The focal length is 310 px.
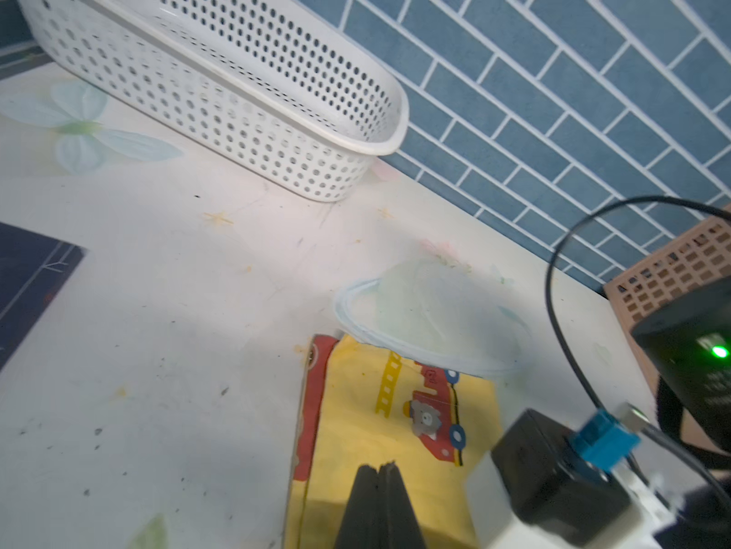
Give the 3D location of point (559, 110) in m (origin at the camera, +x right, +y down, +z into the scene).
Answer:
(0.268, -0.210, 0.421)

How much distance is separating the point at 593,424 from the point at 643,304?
0.554m

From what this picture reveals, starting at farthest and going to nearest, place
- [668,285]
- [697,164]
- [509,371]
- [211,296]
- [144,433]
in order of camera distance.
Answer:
[668,285] > [697,164] > [509,371] > [211,296] > [144,433]

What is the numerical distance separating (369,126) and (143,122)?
10.49 inches

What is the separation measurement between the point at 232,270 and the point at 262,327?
53 millimetres

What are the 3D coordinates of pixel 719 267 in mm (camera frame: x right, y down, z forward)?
(525, -9, 432)

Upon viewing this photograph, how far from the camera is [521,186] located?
0.500 meters

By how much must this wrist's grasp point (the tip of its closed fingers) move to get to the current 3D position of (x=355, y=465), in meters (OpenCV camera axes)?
(-0.010, 0.064, 0.106)

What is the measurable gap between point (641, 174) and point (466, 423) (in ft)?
1.558

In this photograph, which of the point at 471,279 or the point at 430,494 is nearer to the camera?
the point at 430,494

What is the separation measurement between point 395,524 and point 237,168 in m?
0.324

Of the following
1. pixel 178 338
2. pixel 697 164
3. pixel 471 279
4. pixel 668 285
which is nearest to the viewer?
pixel 178 338

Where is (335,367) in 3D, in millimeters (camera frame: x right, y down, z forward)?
(-23, 67, 233)

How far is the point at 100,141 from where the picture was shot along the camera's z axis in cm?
26.8

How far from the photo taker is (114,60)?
0.887 feet

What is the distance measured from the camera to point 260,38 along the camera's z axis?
423 mm

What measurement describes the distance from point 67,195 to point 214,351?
0.494 feet

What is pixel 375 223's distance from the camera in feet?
1.215

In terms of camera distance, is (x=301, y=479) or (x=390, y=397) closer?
(x=301, y=479)

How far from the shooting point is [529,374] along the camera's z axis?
1.106 ft

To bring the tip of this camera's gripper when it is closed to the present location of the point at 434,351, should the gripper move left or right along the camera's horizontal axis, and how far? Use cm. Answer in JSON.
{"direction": "right", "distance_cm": 6.4}

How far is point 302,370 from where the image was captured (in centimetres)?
22.5

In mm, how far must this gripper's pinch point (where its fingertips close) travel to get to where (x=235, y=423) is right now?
130

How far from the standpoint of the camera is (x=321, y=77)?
444 mm

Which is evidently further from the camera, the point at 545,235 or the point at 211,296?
the point at 545,235

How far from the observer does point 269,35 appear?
1.404 feet

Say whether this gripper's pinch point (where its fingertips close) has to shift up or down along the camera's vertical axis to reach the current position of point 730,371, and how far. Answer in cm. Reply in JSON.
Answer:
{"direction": "up", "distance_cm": 2.3}
